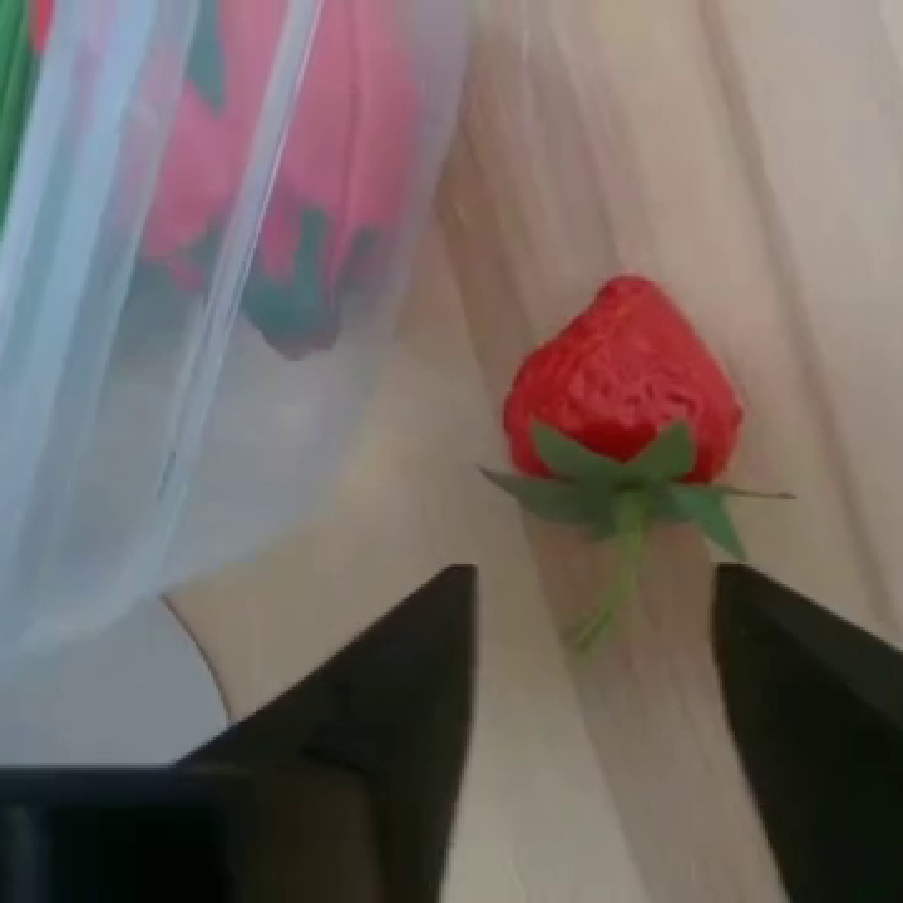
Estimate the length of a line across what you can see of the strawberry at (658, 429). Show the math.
True size ≈ 3.3 cm
Endpoints: (527, 505), (731, 388)
Size in the image = √((731 - 527)² + (505 - 388)²) = 235 px
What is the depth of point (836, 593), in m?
0.13
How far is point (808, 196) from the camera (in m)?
0.13
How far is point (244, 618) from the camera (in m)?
0.16
